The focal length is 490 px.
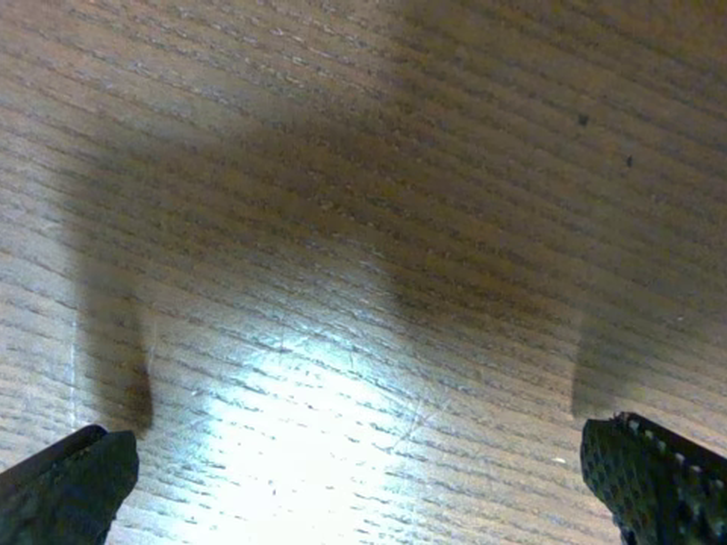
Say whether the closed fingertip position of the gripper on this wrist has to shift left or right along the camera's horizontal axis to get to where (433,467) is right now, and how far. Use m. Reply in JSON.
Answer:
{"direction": "right", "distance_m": 0.017}

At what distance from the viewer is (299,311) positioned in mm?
95

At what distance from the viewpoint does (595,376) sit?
0.339 ft

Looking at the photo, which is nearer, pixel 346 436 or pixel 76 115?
pixel 76 115

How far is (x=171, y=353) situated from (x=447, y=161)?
6.4cm

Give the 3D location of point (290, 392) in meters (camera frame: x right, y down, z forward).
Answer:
(-0.015, 0.025, 0.100)

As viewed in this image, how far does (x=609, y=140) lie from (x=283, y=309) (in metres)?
0.068

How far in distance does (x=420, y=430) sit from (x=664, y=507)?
45mm

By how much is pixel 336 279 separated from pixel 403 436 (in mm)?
38

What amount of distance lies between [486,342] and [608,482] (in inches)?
1.29

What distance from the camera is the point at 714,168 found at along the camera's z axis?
0.092 metres

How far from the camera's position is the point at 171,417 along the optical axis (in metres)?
0.100

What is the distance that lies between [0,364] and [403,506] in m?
0.089

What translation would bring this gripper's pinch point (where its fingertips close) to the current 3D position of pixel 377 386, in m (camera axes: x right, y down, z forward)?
(0.005, -0.010, 0.006)

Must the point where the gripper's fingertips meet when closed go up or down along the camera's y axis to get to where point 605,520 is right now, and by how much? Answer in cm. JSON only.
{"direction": "down", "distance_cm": 2.4}

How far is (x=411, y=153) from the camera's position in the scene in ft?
0.289

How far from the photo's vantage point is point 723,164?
92 millimetres

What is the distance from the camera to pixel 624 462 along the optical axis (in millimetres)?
84

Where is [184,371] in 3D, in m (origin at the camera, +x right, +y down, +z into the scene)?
(-0.036, 0.020, 0.098)

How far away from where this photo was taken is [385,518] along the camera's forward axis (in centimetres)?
11.1

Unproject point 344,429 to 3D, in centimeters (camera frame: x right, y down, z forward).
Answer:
(-0.4, 3.3, 10.4)

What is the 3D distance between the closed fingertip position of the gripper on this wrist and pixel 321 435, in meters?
0.011

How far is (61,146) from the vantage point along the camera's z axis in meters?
0.084

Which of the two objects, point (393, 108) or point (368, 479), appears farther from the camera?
point (368, 479)
